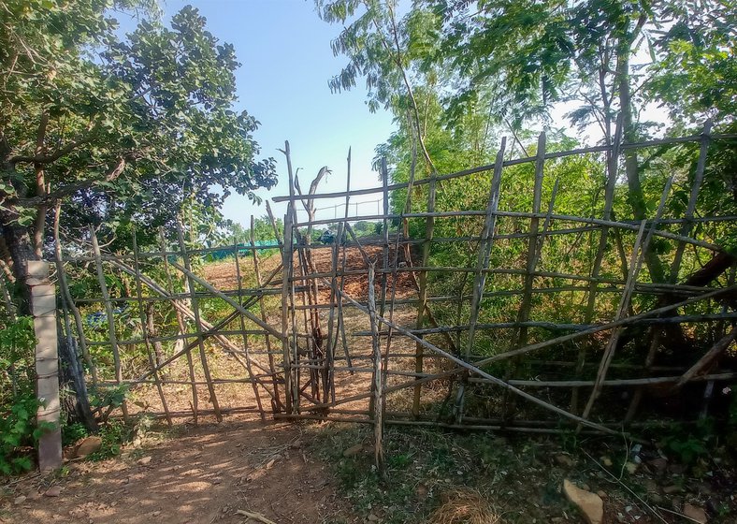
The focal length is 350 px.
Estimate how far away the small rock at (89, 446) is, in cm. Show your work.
Endpoints: (74, 452), (101, 439)
Actual size ≈ 29.8 cm
Apparent size = √((101 − 74)² + (452 − 439)²) = 30 px
Depth = focal length × actual size / apparent size = 350 × 29.8 / 30 = 347.7 cm
